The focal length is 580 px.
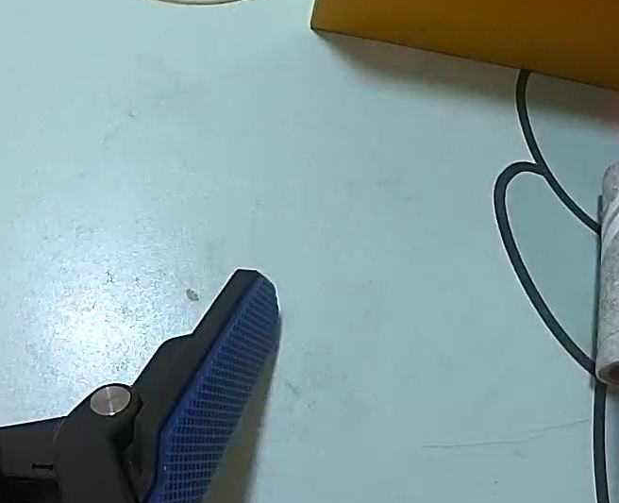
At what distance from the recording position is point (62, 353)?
11.9 centimetres

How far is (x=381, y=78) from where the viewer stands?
17.0 cm

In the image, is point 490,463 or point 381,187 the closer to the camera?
point 490,463

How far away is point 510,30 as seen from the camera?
0.169 meters

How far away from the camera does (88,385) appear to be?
0.117m

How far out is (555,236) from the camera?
0.501 feet

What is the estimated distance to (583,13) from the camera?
0.157 meters

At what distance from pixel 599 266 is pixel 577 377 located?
0.036 metres

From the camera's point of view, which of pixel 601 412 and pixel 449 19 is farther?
pixel 449 19

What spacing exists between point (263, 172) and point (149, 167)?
30 mm

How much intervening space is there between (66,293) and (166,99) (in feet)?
0.198

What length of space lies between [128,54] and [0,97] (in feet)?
0.134

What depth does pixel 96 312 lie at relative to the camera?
125 mm

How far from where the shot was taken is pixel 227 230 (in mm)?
139

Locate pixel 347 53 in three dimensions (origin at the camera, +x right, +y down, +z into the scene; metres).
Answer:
(0.011, -0.061, 0.173)

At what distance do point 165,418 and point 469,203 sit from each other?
0.104 metres

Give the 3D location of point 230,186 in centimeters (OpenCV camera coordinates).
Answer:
(-2.0, -1.6, 14.5)

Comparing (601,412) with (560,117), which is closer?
(601,412)

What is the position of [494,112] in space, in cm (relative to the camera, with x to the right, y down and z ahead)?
(5.8, -4.3, 17.2)

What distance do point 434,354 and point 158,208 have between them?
0.073 metres

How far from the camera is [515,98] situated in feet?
0.576
